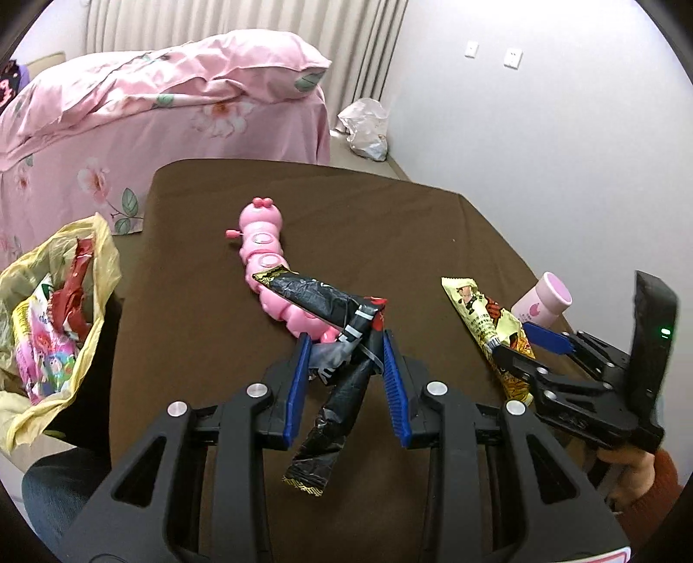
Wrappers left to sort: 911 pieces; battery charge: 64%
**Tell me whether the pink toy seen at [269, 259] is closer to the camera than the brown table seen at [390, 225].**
yep

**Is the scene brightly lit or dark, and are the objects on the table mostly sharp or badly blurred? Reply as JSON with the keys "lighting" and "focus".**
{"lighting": "bright", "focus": "mostly sharp"}

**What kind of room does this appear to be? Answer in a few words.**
A bedroom

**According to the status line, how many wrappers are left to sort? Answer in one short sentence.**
There are 911 pieces left to sort.

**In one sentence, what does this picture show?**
A gripper holds a crumpled wrapper above a table with a few small items on it, while a second gripper is visible at the right and a bed stands in the background.

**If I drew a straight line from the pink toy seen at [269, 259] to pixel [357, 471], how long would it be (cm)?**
15.6 cm

